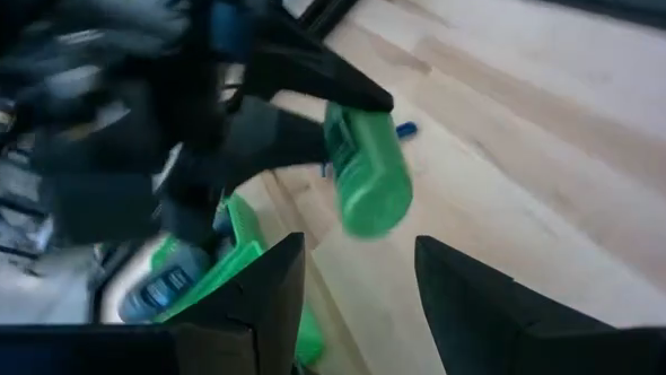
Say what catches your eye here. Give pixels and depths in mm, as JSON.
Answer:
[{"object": "held bottle", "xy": [367, 176], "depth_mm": 146}]

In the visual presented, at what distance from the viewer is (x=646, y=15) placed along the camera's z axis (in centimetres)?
26.6

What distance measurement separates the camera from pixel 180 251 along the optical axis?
37.7 centimetres

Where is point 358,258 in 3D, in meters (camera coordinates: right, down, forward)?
(0.023, 0.064, 0.335)

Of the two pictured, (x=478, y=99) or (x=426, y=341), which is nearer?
(x=426, y=341)

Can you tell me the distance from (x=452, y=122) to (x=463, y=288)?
28.2cm

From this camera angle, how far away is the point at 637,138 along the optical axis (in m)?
0.24

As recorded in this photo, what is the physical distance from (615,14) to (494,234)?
19.5 centimetres

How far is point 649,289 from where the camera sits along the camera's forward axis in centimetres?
20.3

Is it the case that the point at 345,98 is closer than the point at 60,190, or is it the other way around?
the point at 60,190

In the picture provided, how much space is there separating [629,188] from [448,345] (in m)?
0.22

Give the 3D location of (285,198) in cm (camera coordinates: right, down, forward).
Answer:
(-5.8, 1.3, 44.2)

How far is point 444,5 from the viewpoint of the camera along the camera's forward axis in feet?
1.35

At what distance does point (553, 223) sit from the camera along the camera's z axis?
9.69 inches

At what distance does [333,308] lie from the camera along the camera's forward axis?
0.33m

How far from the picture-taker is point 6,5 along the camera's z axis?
0.13m

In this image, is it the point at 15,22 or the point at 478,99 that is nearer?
the point at 15,22

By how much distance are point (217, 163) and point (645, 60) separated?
0.29m
